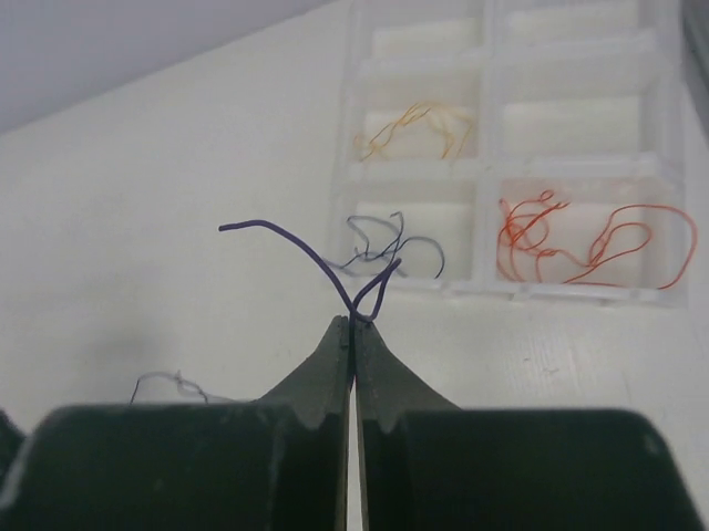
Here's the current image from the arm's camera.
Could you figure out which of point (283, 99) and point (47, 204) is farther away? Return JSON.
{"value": "point (47, 204)"}

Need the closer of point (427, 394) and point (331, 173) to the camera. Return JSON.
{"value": "point (427, 394)"}

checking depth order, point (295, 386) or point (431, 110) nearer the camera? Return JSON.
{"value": "point (295, 386)"}

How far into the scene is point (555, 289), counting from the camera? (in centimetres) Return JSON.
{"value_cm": 38.0}

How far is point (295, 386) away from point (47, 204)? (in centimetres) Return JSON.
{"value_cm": 78.2}

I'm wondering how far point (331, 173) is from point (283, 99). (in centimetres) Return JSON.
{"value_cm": 13.7}

